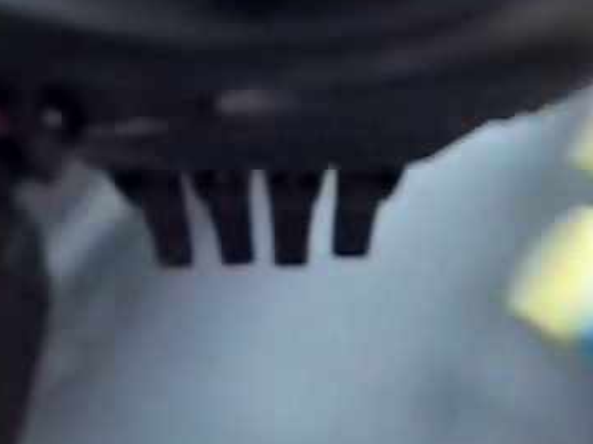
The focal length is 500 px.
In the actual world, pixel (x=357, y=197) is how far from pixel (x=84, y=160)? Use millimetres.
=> ~54 mm
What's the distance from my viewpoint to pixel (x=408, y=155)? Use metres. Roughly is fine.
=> About 0.08 m.
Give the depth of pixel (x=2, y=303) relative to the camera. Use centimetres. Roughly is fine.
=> That's 7 cm.
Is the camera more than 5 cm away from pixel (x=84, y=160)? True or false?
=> True
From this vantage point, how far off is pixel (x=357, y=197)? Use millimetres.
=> That's 104 mm.
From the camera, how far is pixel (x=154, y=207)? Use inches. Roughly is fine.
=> About 4 in from the camera.
